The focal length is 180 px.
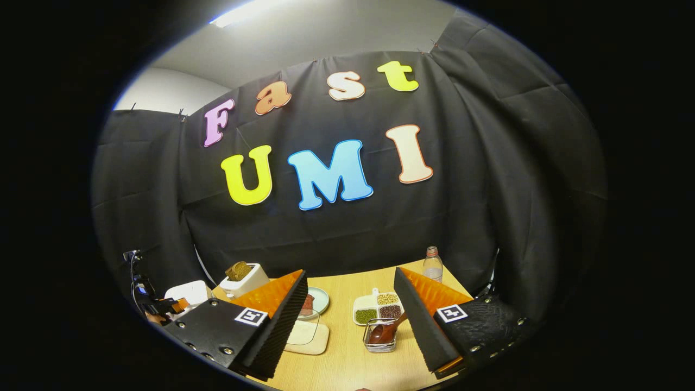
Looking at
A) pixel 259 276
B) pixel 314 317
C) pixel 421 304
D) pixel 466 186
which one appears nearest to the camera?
pixel 421 304

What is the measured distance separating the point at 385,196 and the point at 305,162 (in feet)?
1.295

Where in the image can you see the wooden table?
[347, 358]

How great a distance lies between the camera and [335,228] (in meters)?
0.774

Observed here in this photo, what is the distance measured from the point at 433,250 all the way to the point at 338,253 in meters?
0.477

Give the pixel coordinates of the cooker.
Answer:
[187,292]

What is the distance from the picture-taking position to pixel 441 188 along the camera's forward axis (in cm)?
74.0

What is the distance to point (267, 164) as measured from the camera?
2.496 feet

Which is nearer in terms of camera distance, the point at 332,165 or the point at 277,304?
the point at 277,304

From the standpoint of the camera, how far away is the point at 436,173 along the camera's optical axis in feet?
2.417

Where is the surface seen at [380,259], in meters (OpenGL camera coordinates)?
(0.154, -0.331, -0.779)

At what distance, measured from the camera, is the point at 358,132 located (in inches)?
29.33

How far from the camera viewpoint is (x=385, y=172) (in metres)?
0.749

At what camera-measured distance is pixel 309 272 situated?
0.801 meters

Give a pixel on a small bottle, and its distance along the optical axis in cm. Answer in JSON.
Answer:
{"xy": [433, 265], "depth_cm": 41.8}

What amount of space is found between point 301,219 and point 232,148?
1.946ft

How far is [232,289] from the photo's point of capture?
42.4 centimetres

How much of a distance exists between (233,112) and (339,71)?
677 mm

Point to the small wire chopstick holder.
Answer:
(379, 346)

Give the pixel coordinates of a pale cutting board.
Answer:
(307, 337)

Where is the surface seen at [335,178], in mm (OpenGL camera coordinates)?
(-56, 99, -756)

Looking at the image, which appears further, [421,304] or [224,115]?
[224,115]
